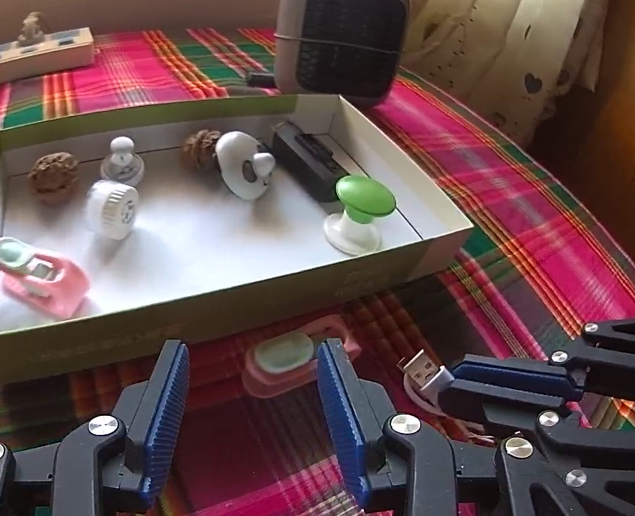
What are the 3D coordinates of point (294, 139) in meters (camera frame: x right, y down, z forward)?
(-0.013, -0.074, 0.239)

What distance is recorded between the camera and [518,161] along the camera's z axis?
1.277 feet

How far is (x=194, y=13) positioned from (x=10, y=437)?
1.902ft

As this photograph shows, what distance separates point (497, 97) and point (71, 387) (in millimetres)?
964

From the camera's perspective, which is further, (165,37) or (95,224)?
(165,37)

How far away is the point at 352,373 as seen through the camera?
0.326 feet

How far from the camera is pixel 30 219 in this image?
0.166m

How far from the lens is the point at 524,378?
13.6cm

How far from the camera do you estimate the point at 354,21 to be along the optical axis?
0.282 meters

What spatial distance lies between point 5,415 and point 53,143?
15.9 cm

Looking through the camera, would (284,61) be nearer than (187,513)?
No

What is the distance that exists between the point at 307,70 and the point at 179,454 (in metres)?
0.294

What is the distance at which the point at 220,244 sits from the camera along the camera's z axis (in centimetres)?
19.2

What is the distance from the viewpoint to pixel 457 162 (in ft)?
1.095

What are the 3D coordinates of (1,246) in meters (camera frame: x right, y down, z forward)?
(-0.132, -0.004, 0.126)

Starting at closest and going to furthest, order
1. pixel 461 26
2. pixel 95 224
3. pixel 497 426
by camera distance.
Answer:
pixel 497 426
pixel 95 224
pixel 461 26

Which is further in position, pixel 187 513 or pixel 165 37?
pixel 165 37

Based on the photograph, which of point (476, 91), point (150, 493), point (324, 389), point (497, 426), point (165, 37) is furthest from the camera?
point (476, 91)

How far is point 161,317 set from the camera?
0.125 m

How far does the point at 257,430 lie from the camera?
13.6 centimetres

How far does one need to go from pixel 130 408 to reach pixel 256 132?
0.717 ft

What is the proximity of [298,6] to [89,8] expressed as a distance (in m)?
0.354

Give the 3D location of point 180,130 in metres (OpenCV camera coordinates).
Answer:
(-0.085, -0.081, 0.228)
